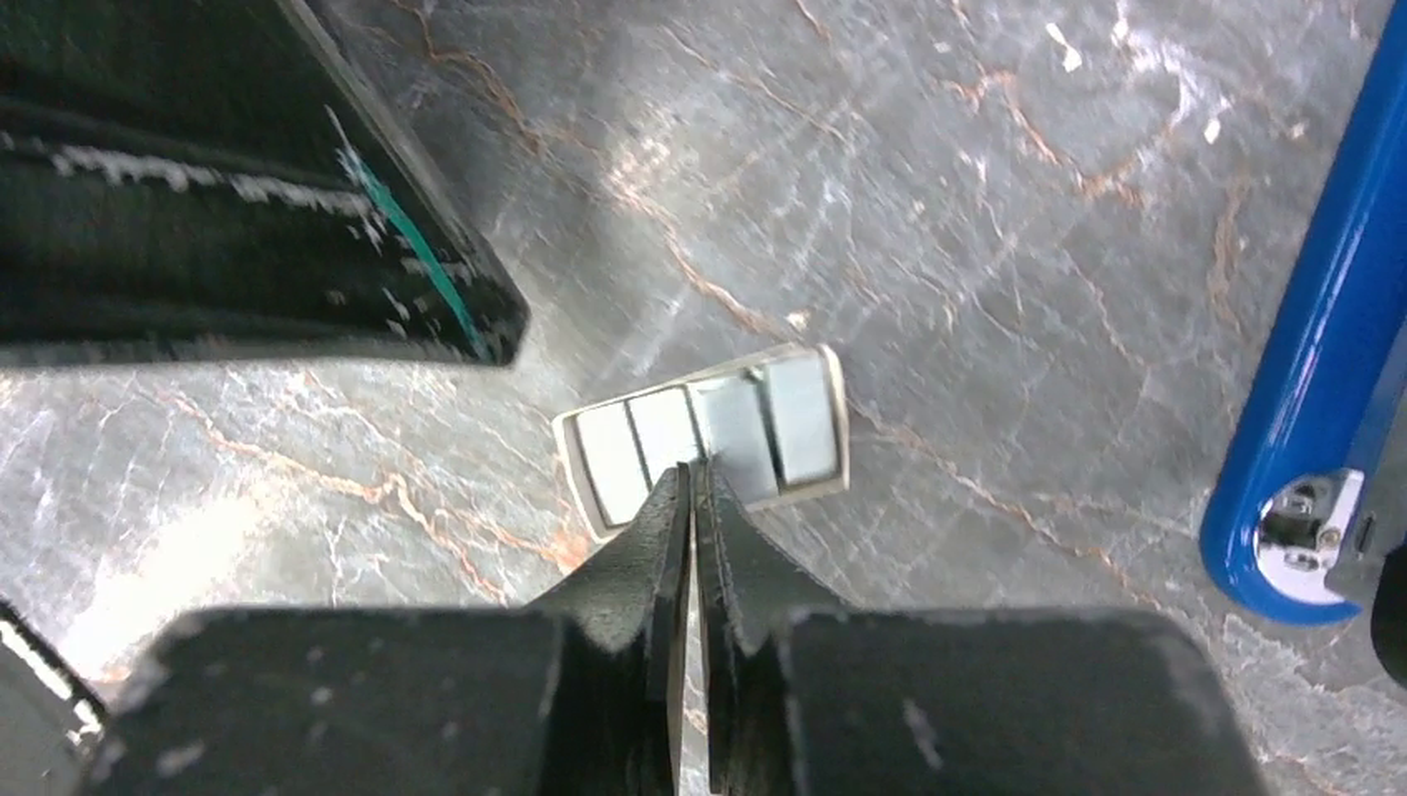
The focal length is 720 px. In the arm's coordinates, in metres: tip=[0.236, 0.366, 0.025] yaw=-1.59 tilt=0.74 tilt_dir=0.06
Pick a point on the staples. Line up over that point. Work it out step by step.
Staples: at (705, 435)
Going straight down, the gripper lands at: (698, 462)
Gap right in the image: about 0.003 m
Gap up in the image: about 0.008 m
Image right, in the arm's axes = (cos(yaw), sin(yaw)) = (cos(-1.59), sin(-1.59)) = (-0.019, -1.000)
Image up, in the arm's axes = (-sin(yaw), cos(yaw)) = (1.000, -0.019)
Move = gap right * image right + gap up * image up = 0.003 * (-0.019, -1.000) + 0.008 * (1.000, -0.019) = (0.008, -0.003) m
New position = tip + move = (0.236, 0.366) + (0.008, -0.003) = (0.244, 0.363) m
Length of the move = sqrt(0.008^2 + (-0.003)^2) = 0.009 m
Lined up to begin with (within 0.02 m)? 0.009 < 0.02, so yes
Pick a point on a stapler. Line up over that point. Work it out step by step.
Stapler: at (1311, 382)
Going straight down, the gripper lands at: (698, 462)
Gap right in the image: about 0.123 m
Gap up in the image: about 0.021 m
Image right, in the arm's axes = (cos(yaw), sin(yaw)) = (cos(-1.59), sin(-1.59)) = (-0.019, -1.000)
Image up, in the arm's axes = (-sin(yaw), cos(yaw)) = (1.000, -0.019)
Move = gap right * image right + gap up * image up = 0.123 * (-0.019, -1.000) + 0.021 * (1.000, -0.019) = (0.019, -0.123) m
New position = tip + move = (0.236, 0.366) + (0.019, -0.123) = (0.255, 0.243) m
Length of the move = sqrt(0.019^2 + (-0.123)^2) = 0.124 m
Lined up to begin with (within 0.02 m)? 0.124 >= 0.02, so no
